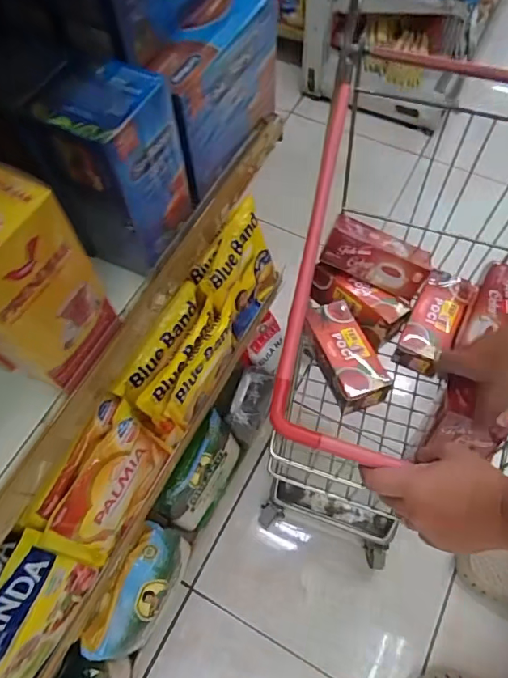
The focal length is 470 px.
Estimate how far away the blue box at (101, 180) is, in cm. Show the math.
Endpoints: (66, 71), (153, 267)
Physical span ≈ 14.3 cm
Apparent span = sqrt((153 - 66)^2 + (267 - 71)^2) = 214 px
Depth = focal length * physical span / apparent span = 470 * 14.3 / 214 = 31.4 cm
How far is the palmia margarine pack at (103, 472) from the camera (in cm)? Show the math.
Endpoints: (140, 423), (61, 549)
Physical span ≈ 14.9 cm
Apparent span = sqrt((140 - 61)^2 + (549 - 423)^2) = 149 px
Depth = focal length * physical span / apparent span = 470 * 14.9 / 149 = 47.0 cm
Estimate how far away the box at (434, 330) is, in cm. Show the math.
Endpoints: (455, 276), (411, 370)
Physical span ≈ 14.4 cm
Apparent span = sqrt((455 - 411)^2 + (370 - 276)^2) = 104 px
Depth = focal length * physical span / apparent span = 470 * 14.4 / 104 = 65.1 cm
